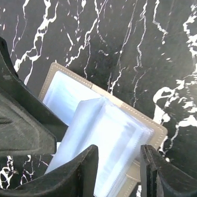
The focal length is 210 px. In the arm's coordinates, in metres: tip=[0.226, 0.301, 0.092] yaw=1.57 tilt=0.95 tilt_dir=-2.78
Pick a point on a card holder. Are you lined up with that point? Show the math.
Card holder: pixel (103, 129)
Where the gripper would land if it went straight down: (147, 141)
Offset right in the picture: about -0.049 m
Offset up in the picture: about 0.010 m
Picture right, in the arm's axes = (cos(yaw), sin(yaw)) = (cos(1.57), sin(1.57)) = (0.001, 1.000)
Picture up, in the arm's axes = (-sin(yaw), cos(yaw)) = (-1.000, 0.001)
Move = offset right * picture right + offset up * picture up = -0.049 * (0.001, 1.000) + 0.010 * (-1.000, 0.001) = (-0.010, -0.049) m
Target = tip + move = (0.226, 0.301) + (-0.010, -0.049) = (0.216, 0.252) m
Length of the move = sqrt((-0.010)^2 + (-0.049)^2) = 0.050 m
Lined up (within 0.02 m)? 0.050 >= 0.02, so no
